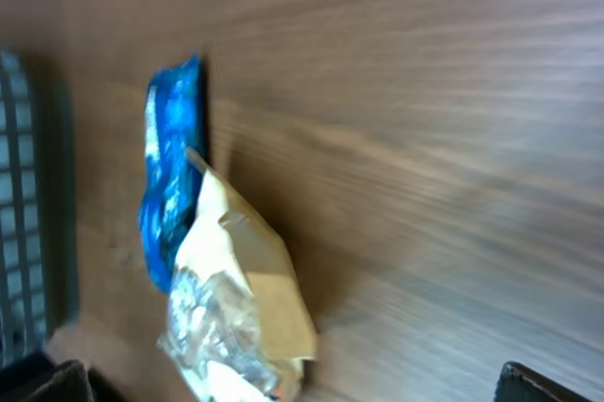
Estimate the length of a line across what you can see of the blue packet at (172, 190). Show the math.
Actual span: about 17.4 cm
Edges: (167, 291), (180, 65)
Apparent span = sqrt((180 - 167)^2 + (291 - 65)^2) = 226 px
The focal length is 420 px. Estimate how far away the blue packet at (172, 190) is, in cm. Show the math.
Depth = focal length * actual span / apparent span = 420 * 17.4 / 226 = 32.3 cm
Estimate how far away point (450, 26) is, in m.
0.20
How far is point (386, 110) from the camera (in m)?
0.23
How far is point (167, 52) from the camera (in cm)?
33.4
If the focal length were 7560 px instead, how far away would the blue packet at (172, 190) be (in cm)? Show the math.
Depth = focal length * actual span / apparent span = 7560 * 17.4 / 226 = 582.1 cm
